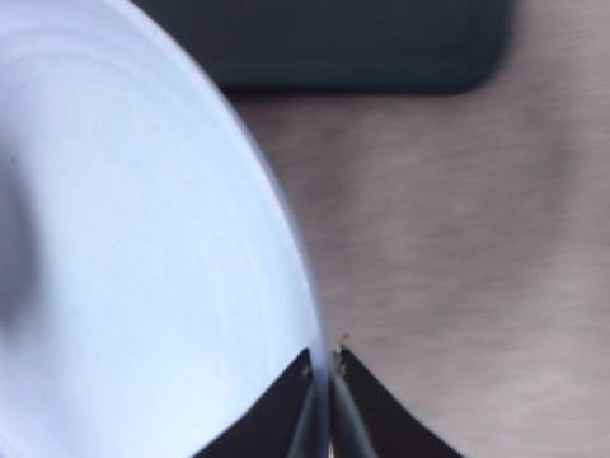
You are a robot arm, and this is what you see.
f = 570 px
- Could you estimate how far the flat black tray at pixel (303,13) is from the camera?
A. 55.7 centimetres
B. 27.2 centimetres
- B
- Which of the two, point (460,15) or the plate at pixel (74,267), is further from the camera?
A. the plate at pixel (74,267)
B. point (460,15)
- B
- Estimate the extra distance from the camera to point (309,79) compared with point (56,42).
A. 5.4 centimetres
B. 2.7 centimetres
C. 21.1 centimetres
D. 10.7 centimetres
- D
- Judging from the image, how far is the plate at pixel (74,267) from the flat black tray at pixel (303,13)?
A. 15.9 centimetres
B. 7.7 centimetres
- A
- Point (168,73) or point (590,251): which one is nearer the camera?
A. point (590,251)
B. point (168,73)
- B
